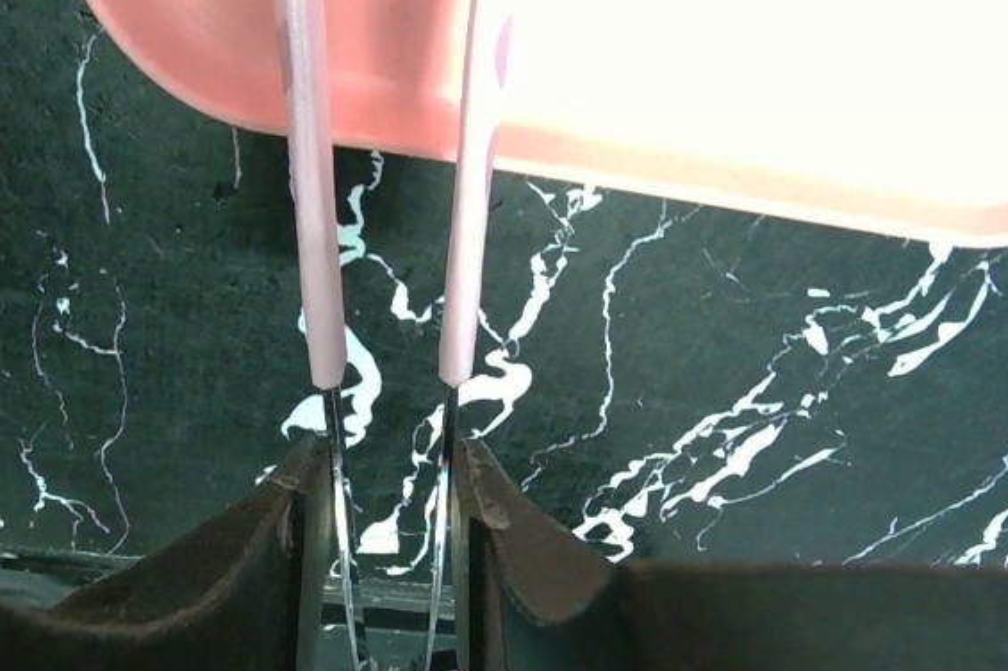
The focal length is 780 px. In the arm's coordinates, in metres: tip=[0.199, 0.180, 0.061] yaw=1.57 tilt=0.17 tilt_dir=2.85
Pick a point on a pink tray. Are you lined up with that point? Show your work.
Pink tray: at (903, 82)
Going straight down, the gripper lands at: (384, 299)
Offset right in the image: about 0.107 m
Offset up in the image: about 0.052 m
Image right, in the arm's axes = (cos(yaw), sin(yaw)) = (cos(1.57), sin(1.57)) = (0.001, 1.000)
Image up, in the arm's axes = (-sin(yaw), cos(yaw)) = (-1.000, 0.001)
Move = offset right * image right + offset up * image up = 0.107 * (0.001, 1.000) + 0.052 * (-1.000, 0.001) = (-0.052, 0.107) m
Goal = tip + move = (0.199, 0.180) + (-0.052, 0.107) = (0.147, 0.287) m
Distance to move = sqrt((-0.052)^2 + 0.107^2) = 0.119 m
Lined up (within 0.02 m)? 0.119 >= 0.02, so no
